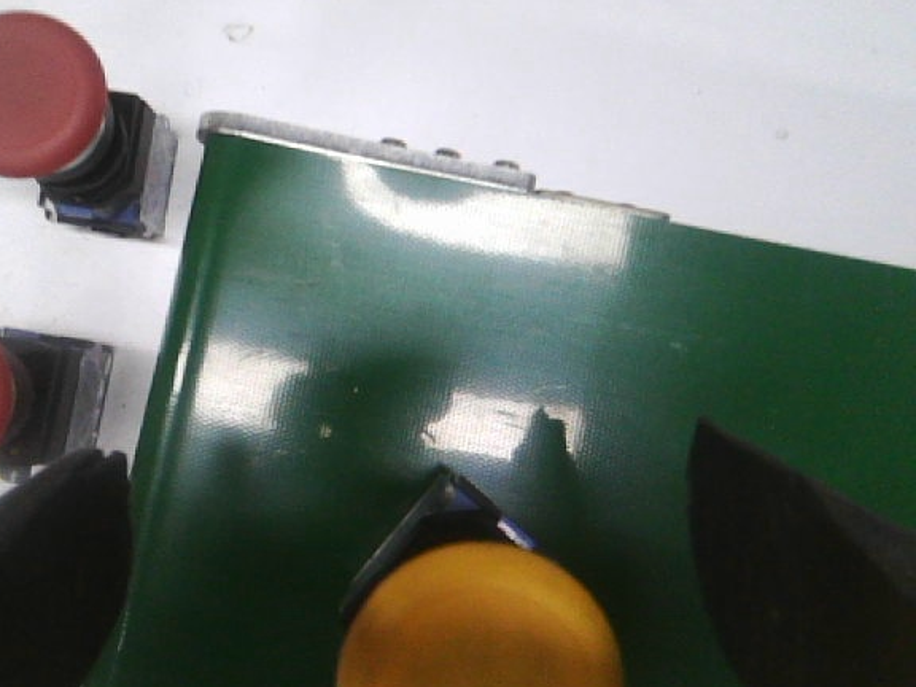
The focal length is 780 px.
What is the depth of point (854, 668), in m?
0.071
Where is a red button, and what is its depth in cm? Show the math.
Pixel: (19, 91)
Endpoints: (21, 11), (21, 175)
Size in the image = 175 − 11 = 164 px
True size ≈ 3.7 cm
Distance from the camera = focal length × true size / size in the image = 780 × 3.7 / 164 = 17.6 cm
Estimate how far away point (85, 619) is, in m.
0.087
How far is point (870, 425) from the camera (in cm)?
18.0
